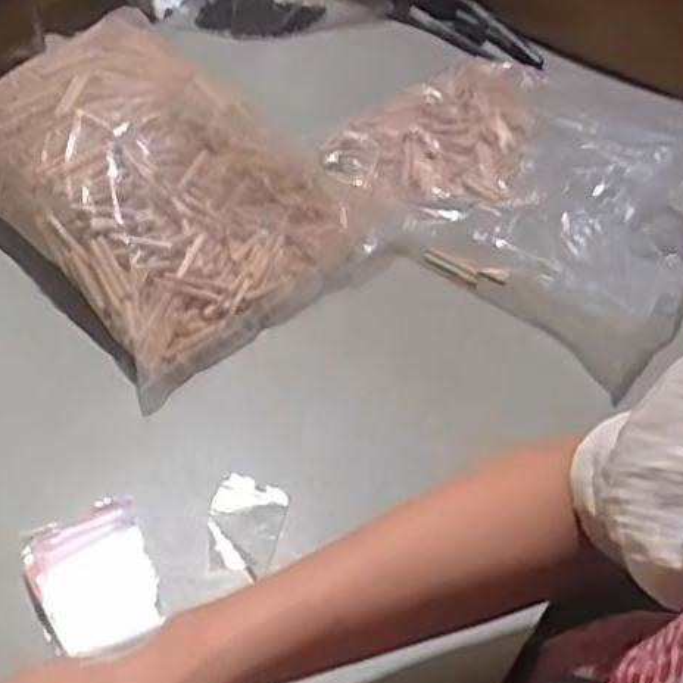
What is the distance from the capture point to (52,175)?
65.5cm

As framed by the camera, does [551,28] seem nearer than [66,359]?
No

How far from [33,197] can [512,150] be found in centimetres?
45.4

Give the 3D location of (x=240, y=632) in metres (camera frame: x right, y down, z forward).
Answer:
(-0.048, 0.137, 0.410)

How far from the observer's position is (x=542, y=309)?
2.276 ft

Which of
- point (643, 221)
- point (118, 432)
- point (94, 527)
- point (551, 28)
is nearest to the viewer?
point (94, 527)

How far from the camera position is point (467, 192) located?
31.14 inches

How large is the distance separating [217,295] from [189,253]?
0.125 feet

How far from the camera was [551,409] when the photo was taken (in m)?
0.672

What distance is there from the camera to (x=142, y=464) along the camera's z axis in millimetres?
589

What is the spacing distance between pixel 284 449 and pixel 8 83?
1.312 feet

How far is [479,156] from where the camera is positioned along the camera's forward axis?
83.0 centimetres

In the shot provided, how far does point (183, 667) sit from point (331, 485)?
0.222m

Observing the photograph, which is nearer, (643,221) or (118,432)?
(118,432)

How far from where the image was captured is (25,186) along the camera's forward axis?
0.672 m

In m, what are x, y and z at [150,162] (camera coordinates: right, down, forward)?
(-0.151, -0.142, 0.677)

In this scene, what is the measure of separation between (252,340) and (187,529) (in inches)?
6.54

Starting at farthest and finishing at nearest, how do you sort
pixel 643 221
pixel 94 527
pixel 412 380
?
1. pixel 643 221
2. pixel 412 380
3. pixel 94 527

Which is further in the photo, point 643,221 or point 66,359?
point 643,221

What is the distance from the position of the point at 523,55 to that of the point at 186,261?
506 millimetres

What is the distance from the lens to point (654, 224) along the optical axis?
758mm

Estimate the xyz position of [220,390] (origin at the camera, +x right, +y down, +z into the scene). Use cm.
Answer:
(-9.0, 3.6, 63.7)

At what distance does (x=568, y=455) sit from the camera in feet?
1.445
